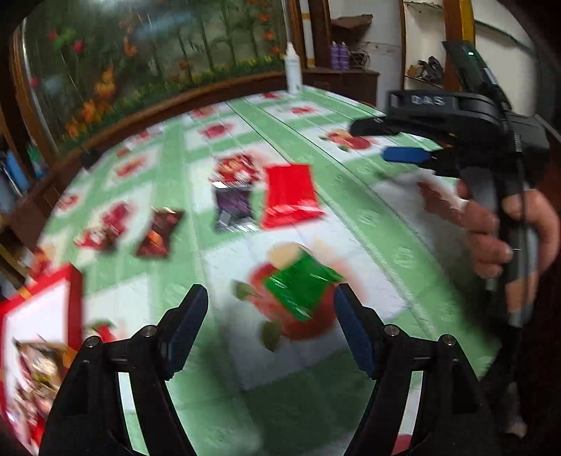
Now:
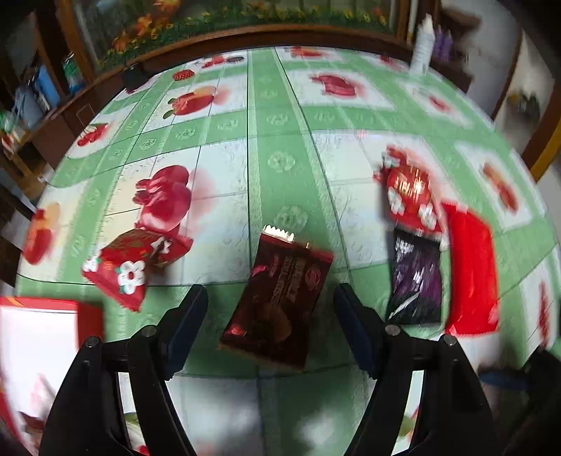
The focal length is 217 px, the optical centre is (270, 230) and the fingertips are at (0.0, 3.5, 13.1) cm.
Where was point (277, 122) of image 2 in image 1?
[170, 165]
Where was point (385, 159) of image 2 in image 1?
[220, 160]
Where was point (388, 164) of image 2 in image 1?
[221, 162]
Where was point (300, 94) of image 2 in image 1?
[188, 145]
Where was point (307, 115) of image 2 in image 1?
[188, 156]
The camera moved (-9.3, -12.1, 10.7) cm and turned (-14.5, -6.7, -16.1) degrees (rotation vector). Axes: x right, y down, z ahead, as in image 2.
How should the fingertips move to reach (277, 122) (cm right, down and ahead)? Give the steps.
In image 1: (170, 165)
Lens distortion: too large to triangulate
Depth by eye ≈ 20.3 cm
Right of the camera ≈ 0.7 cm
Down from the camera ≈ -11.1 cm
From the fingertips = (right, down, depth) - fingertips = (0.7, -11.1, 20.3) - (0.0, 3.5, 13.1) = (0.7, -14.6, 7.2) cm
Between the fingers? no
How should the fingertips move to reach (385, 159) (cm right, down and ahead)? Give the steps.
In image 1: (220, 160)
Lens distortion: too large to triangulate
Depth by eye ≈ 14.5 cm
Right of the camera ≈ 9.0 cm
Down from the camera ≈ -5.5 cm
From the fingertips = (right, down, depth) - fingertips = (9.0, -5.5, 14.5) - (0.0, 3.5, 13.1) = (9.0, -9.0, 1.4) cm
Between the fingers? no
